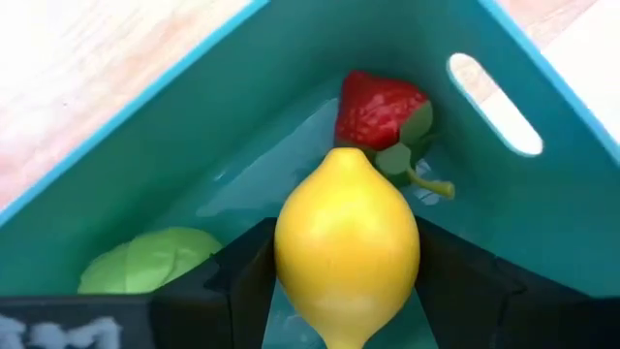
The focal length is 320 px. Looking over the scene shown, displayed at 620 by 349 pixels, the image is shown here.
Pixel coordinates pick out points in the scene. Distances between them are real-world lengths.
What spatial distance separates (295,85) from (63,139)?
0.10 metres

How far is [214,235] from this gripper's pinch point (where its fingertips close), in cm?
5.2

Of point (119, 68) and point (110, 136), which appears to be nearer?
point (110, 136)

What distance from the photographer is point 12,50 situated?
132mm

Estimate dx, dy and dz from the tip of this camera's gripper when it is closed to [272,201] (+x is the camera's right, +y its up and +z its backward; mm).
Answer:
(-26, 9, -14)

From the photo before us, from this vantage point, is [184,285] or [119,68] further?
[119,68]

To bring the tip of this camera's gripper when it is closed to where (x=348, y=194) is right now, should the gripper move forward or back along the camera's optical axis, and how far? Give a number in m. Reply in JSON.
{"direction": "back", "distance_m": 0.029}

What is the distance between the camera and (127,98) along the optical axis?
0.13 m

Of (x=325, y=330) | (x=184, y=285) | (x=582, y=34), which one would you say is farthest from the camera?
(x=582, y=34)

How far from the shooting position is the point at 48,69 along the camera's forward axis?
0.431ft

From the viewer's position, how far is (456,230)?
4.82 inches

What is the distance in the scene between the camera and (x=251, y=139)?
122 millimetres

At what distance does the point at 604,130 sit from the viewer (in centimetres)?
6.4

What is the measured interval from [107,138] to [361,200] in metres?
0.06

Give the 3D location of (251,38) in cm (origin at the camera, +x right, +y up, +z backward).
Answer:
(-1.4, 3.1, -7.1)

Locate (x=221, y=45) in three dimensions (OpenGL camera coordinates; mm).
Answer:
(-19, 28, -66)

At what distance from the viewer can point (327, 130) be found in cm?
12.3

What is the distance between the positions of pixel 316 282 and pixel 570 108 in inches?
2.68

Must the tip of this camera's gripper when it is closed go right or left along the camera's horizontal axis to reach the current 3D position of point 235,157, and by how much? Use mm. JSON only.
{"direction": "left", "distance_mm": 40}

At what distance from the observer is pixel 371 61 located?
0.384ft

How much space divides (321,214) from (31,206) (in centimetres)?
6.3

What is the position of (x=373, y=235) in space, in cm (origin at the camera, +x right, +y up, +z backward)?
(1.5, -1.4, -7.7)

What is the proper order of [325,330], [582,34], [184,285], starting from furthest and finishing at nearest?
[582,34] → [325,330] → [184,285]

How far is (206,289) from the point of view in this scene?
59 millimetres

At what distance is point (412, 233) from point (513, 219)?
51 mm

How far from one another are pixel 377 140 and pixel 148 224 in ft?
0.30

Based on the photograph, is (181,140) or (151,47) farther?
(151,47)
